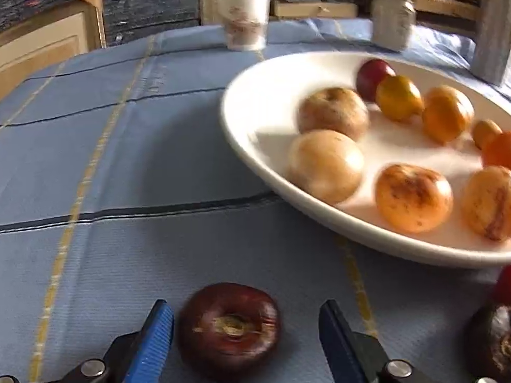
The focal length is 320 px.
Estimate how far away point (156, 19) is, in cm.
101.4
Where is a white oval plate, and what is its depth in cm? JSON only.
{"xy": [431, 250], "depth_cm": 10.7}
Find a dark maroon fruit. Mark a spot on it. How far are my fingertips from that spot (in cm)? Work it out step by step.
Where the fingertips would meet: at (244, 311), depth ≈ 13.1 cm
Dark maroon fruit: at (229, 338), depth ≈ 10.8 cm
Forward = object depth − fingertip depth = 10.8 − 13.1 = -2.3 cm
Right of the fingertips ≈ -0.5 cm
Down from the fingertips ≈ 0.4 cm
Distance = √(forward² + right² + down²) = √((-2.3)² + (-0.5)² + 0.4²) = 2.4 cm
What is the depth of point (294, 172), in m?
0.15
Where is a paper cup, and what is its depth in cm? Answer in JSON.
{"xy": [245, 18], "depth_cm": 34.6}
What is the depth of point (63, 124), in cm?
27.2
